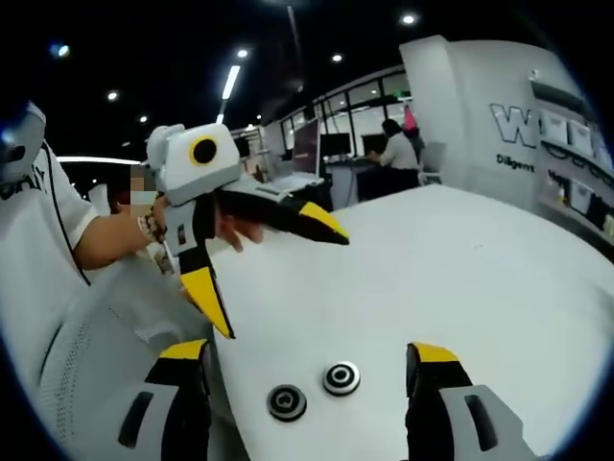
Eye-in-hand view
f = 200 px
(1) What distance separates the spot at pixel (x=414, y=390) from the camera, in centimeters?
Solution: 7
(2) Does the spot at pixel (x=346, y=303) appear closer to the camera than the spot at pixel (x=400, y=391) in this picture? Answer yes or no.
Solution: No
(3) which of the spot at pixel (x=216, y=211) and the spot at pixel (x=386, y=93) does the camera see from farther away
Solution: spot at pixel (x=386, y=93)
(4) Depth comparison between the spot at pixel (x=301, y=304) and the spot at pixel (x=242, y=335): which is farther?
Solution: spot at pixel (x=301, y=304)
